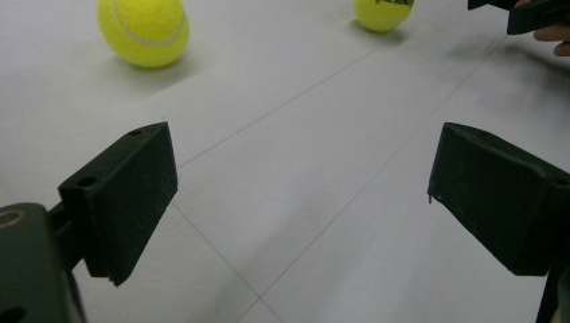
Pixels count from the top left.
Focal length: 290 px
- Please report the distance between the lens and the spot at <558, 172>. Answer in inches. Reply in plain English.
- The spot at <558, 172> has a depth from the camera of 2.5 inches.
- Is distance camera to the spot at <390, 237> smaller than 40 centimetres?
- Yes.
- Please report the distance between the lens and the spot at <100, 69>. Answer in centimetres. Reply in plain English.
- The spot at <100, 69> has a depth from the camera of 23.8 centimetres.
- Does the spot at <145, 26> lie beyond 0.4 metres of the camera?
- No.
